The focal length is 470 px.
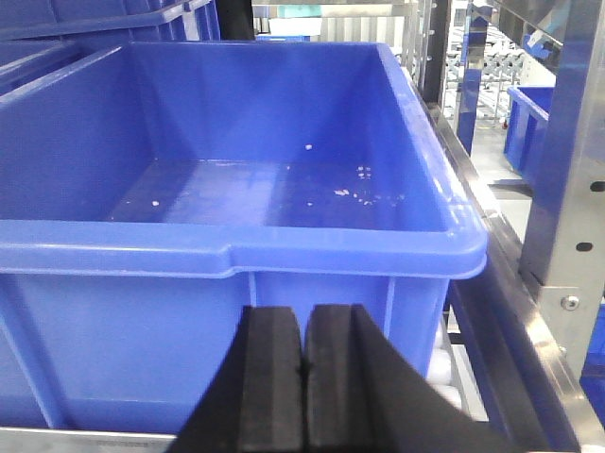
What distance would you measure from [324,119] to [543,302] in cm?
37.1

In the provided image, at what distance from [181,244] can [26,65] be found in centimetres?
43.4

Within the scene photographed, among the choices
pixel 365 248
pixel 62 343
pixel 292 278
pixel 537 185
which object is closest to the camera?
pixel 365 248

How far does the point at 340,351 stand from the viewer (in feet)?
0.31

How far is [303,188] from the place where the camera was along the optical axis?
611mm

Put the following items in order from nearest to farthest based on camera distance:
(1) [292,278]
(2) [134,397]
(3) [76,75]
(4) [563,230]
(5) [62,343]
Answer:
(1) [292,278] → (5) [62,343] → (2) [134,397] → (4) [563,230] → (3) [76,75]

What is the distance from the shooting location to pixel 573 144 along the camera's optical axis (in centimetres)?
33.3

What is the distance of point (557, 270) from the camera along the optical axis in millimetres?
373

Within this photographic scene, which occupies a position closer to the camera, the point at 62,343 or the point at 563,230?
the point at 62,343

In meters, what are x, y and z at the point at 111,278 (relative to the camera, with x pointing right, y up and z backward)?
(-0.095, -0.033, -0.234)

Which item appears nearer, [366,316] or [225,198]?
[366,316]

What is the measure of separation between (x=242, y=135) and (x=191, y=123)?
0.07 m

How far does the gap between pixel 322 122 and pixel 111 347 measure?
1.504 feet

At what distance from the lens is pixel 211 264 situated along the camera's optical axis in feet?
0.68

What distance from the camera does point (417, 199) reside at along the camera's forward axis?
295 mm

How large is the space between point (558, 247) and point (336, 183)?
0.31 metres

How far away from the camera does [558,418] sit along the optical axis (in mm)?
298

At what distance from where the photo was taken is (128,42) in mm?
618

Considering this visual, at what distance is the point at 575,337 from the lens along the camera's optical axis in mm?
395

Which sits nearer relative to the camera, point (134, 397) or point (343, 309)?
point (343, 309)

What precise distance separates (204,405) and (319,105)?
58.9 cm

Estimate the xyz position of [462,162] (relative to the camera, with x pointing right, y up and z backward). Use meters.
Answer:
(0.227, 0.070, -0.671)

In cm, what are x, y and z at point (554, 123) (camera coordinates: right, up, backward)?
(18.8, 6.6, -35.4)
